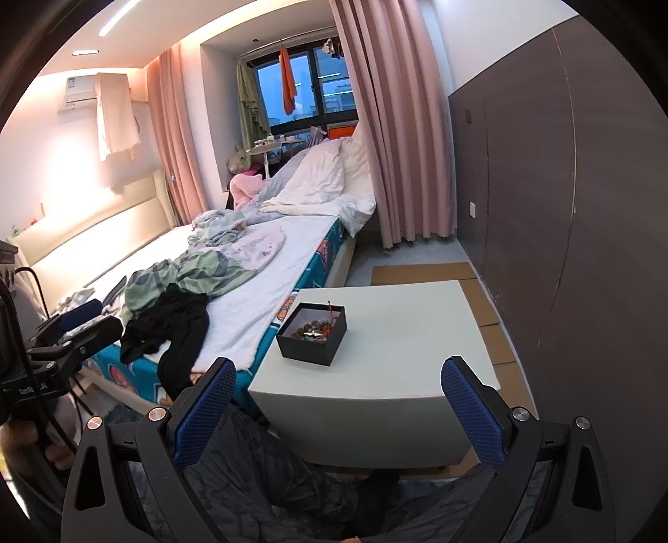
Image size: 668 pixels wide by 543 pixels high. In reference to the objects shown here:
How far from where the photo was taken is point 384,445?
1.524ft

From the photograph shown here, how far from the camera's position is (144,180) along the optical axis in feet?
6.264

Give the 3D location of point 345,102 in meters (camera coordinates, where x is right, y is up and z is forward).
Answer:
(0.084, 2.122, 2.412)

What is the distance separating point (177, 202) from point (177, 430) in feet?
9.360

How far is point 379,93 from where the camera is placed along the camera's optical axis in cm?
140.0

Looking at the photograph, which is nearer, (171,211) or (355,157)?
(355,157)

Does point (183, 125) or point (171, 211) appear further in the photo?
point (171, 211)

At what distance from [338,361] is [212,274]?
0.594 meters

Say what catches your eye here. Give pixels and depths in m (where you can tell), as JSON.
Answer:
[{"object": "small black box", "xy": [312, 336]}, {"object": "white low table", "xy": [413, 334], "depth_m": 0.508}]

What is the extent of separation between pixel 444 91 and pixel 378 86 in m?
0.533

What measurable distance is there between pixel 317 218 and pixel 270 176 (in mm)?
1055

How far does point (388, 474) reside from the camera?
54.3cm

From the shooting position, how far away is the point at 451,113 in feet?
4.823

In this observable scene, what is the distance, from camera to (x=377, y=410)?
1.300 feet

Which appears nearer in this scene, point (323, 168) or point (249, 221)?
point (249, 221)

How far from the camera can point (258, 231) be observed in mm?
1408

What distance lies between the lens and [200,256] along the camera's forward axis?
2.941 feet

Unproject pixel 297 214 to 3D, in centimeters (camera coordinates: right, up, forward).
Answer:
(-25.2, 45.5, 155.8)
